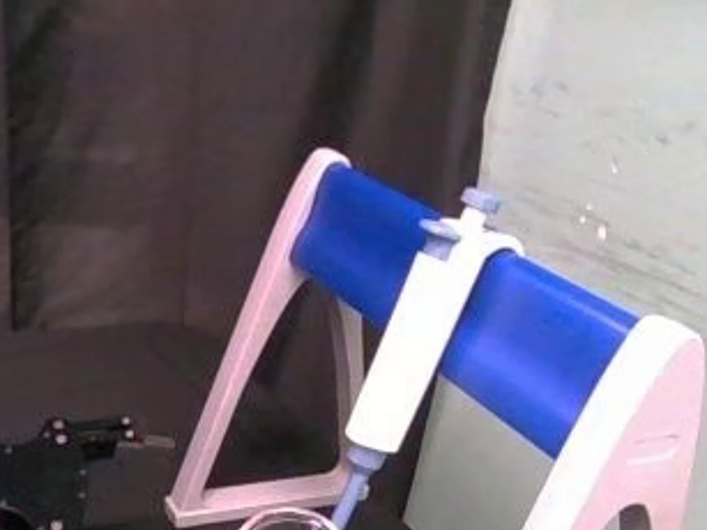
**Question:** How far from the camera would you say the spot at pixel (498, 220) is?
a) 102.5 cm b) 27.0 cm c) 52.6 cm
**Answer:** a

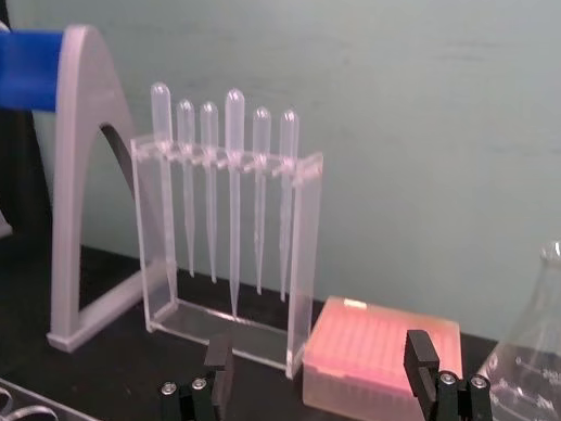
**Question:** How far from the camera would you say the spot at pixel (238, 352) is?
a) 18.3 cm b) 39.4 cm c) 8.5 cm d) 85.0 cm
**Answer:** b

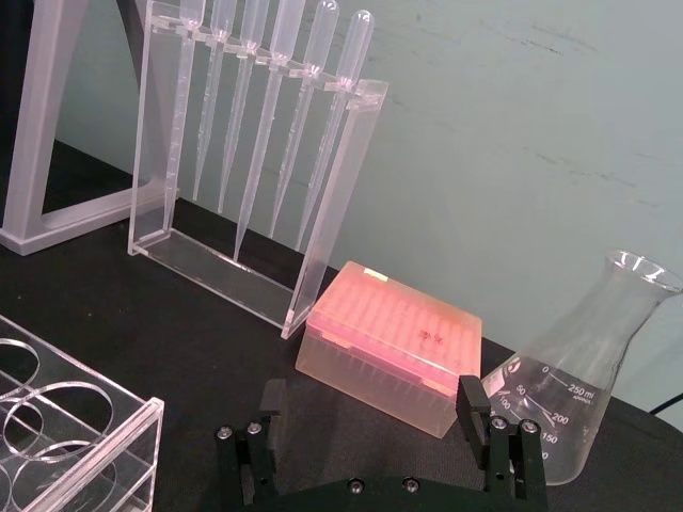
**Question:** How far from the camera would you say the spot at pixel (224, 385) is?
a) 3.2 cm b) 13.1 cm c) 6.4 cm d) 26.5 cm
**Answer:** d

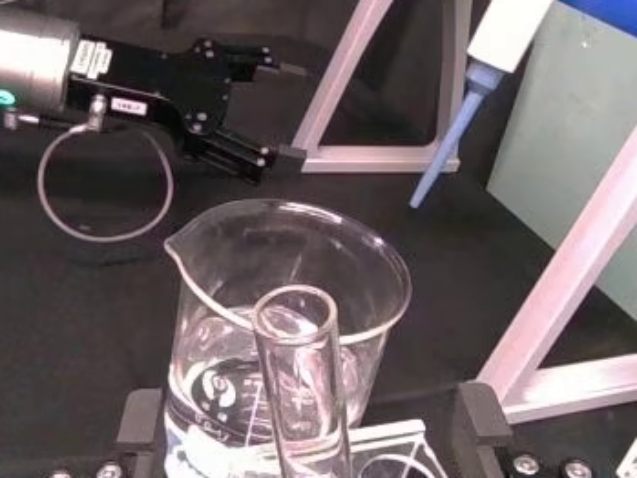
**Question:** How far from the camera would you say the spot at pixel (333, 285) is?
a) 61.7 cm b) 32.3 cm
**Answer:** b

